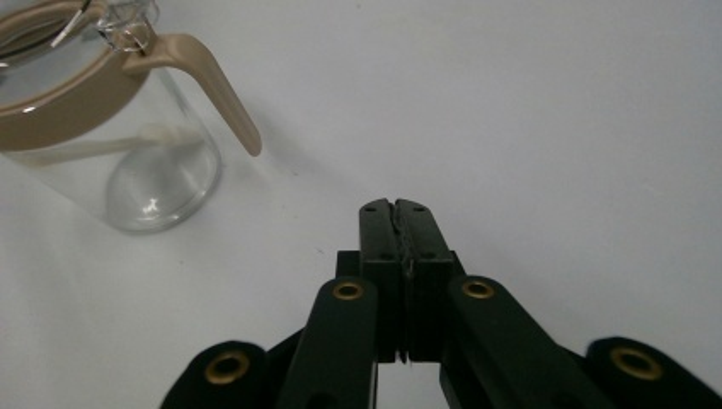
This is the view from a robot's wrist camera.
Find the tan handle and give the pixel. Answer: column 223, row 94
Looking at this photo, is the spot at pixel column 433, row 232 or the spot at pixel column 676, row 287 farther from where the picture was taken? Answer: My answer is the spot at pixel column 676, row 287.
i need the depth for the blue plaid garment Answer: This image doesn't seem to have a blue plaid garment in it.
